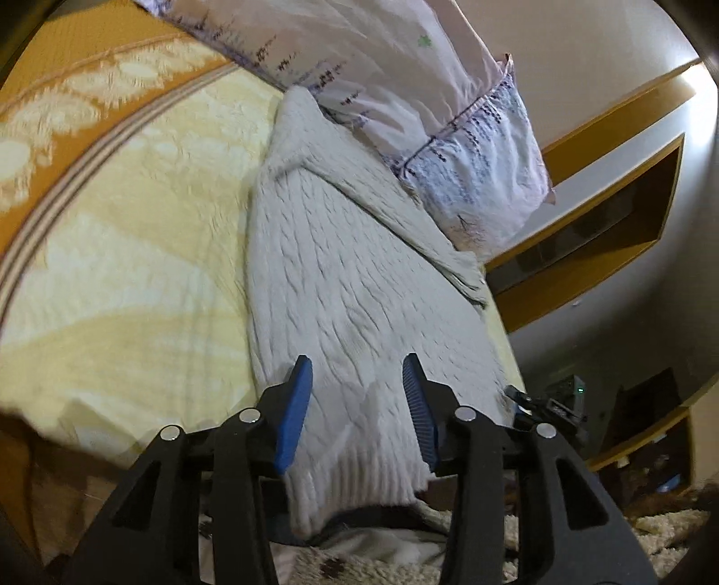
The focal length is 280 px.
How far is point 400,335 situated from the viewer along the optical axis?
213 millimetres

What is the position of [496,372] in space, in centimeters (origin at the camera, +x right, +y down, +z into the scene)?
(23.5, 13.7, 41.3)

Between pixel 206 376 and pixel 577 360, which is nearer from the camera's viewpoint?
pixel 206 376

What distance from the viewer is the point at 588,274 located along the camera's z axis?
142.2 centimetres

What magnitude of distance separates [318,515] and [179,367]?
8.5 centimetres

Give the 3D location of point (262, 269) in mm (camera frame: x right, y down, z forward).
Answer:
(-48, -11, 133)

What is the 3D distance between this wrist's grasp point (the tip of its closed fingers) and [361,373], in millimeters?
25

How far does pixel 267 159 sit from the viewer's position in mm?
184

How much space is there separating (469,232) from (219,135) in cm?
57.8

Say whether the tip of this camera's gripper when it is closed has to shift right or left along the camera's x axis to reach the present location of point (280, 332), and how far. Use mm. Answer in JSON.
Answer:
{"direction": "left", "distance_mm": 36}

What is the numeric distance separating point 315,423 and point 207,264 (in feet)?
0.29

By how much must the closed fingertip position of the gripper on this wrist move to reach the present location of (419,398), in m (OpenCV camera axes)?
(0.023, 0.004, -0.037)

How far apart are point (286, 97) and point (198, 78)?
0.375ft

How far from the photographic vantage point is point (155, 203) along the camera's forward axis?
0.11 metres

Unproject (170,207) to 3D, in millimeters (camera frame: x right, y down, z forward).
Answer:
(-95, -42, 112)

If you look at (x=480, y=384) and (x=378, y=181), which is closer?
(x=480, y=384)

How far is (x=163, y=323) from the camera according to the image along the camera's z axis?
8.8 centimetres

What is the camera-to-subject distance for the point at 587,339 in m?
2.43

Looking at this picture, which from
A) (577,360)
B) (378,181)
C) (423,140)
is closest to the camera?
(378,181)

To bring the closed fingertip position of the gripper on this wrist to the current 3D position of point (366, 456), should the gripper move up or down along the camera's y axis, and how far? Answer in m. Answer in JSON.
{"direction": "down", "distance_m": 0.051}

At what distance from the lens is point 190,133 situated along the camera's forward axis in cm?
14.2

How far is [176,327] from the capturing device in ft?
0.30

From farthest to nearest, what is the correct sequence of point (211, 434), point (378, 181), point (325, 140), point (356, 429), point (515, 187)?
point (515, 187)
point (378, 181)
point (325, 140)
point (356, 429)
point (211, 434)

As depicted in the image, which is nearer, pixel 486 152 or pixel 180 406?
pixel 180 406

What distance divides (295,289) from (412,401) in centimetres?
8.4

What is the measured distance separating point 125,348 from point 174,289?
3.5 cm

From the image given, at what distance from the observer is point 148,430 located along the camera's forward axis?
0.213 ft
